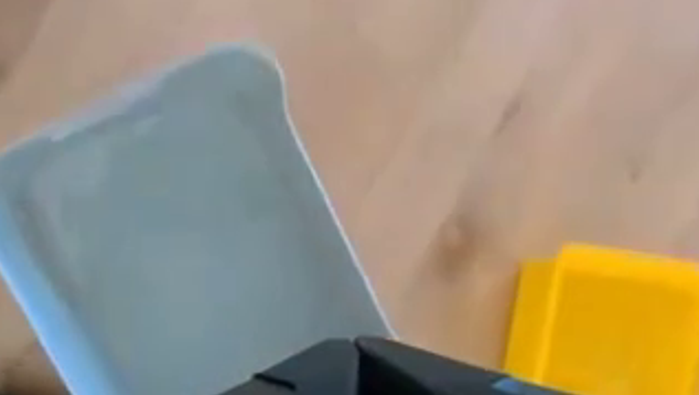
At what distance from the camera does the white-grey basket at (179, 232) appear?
0.371 m.

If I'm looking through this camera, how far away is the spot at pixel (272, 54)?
0.387 m.

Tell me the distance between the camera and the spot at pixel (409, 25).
0.413 m.

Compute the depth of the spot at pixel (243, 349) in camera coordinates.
0.383 m.

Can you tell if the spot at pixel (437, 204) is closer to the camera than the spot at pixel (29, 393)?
Nope.

